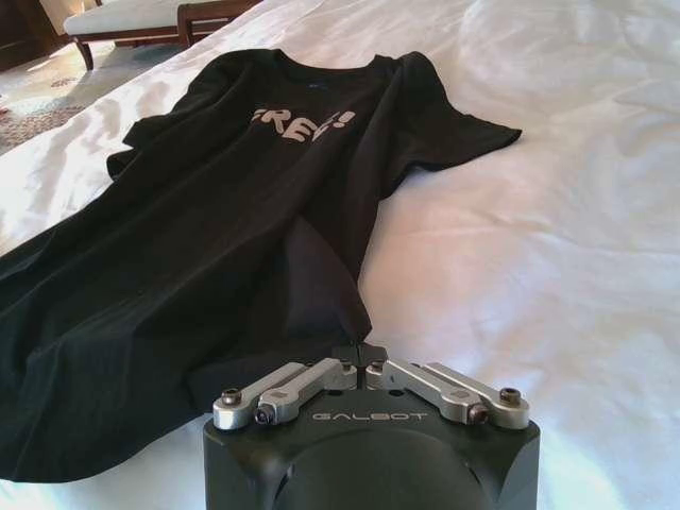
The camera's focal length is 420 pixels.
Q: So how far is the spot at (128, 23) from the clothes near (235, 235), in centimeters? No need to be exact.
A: 362 centimeters.
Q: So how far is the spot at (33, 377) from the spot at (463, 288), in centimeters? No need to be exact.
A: 32 centimeters.
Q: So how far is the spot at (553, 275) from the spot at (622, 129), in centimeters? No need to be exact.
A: 23 centimeters.
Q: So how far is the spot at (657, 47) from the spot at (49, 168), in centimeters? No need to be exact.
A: 88 centimeters.
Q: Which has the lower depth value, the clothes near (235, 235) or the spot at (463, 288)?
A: The spot at (463, 288).
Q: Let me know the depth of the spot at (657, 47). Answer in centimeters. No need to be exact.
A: 60 centimeters.
